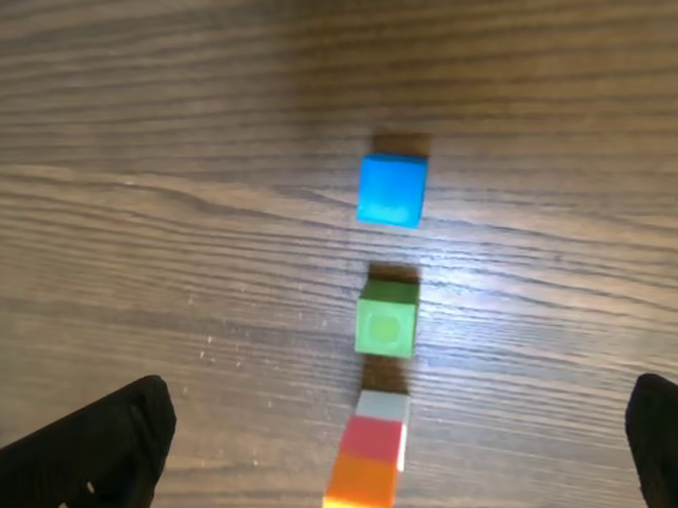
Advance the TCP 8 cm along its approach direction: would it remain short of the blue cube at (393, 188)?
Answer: Yes
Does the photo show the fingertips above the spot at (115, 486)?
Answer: Yes
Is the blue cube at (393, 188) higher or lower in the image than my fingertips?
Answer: Higher
